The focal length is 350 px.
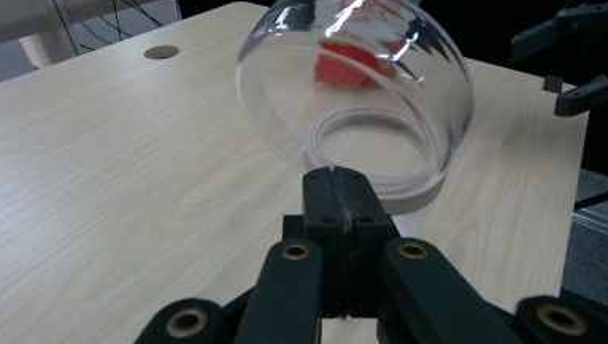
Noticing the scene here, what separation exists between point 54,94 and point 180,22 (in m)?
0.246

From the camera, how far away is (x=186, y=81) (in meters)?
0.417

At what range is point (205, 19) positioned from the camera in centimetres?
57.6

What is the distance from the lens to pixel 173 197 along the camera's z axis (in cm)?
27.9

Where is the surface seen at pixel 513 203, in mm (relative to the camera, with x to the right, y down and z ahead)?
(172, 26, 281)

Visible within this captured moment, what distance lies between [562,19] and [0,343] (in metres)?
0.470

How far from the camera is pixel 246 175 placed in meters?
0.300

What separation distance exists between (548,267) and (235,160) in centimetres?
25.5

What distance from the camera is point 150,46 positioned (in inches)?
19.39

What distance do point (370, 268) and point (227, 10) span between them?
0.637 m

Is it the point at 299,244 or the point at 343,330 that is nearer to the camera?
the point at 299,244

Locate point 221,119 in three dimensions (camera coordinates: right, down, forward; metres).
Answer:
(-0.086, -0.055, 0.361)

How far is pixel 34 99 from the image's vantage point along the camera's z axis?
381 millimetres

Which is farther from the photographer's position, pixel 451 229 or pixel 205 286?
pixel 451 229

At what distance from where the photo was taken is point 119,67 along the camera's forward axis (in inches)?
17.47

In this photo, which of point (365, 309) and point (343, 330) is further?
point (343, 330)

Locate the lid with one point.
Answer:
[357,83]

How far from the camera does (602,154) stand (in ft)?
3.309
